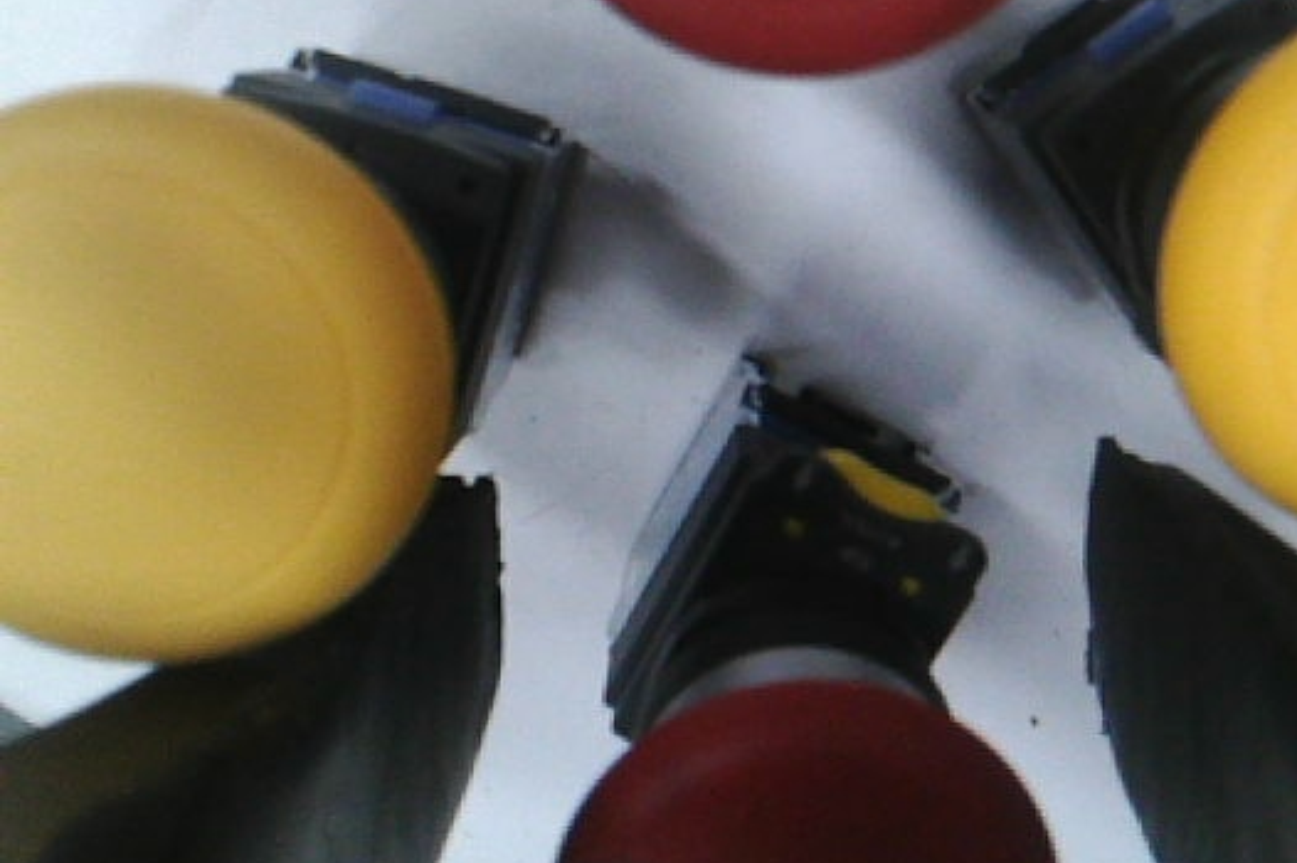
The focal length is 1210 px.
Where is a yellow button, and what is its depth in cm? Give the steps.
Location: (228, 363)
Edge pixels: (226, 99), (226, 649)
Apparent span = 649 - 99 = 550 px
Physical span ≈ 3.6 cm
Depth = focal length · physical span / apparent span = 1210 · 3.6 / 550 = 7.9 cm
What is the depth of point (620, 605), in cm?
15.2
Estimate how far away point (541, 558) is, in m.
0.16
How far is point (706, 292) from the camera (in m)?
0.16
